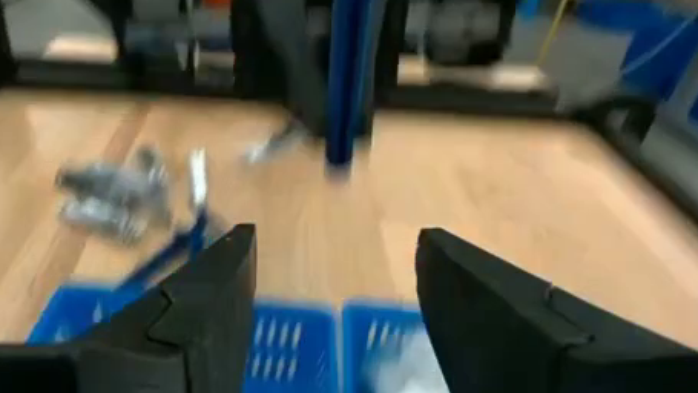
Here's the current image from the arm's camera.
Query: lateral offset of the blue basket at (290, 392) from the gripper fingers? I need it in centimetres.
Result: Left 0.7 cm
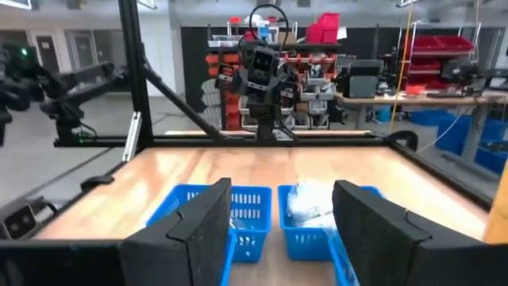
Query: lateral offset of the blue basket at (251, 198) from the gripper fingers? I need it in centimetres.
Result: Left 1.7 cm
